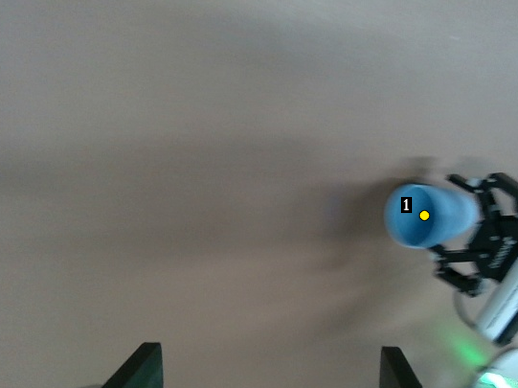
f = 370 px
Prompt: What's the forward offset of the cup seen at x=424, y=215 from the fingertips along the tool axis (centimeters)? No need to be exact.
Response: About 30 centimeters

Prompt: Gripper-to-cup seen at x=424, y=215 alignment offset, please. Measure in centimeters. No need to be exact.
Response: Right 17 centimeters, up 5 centimeters

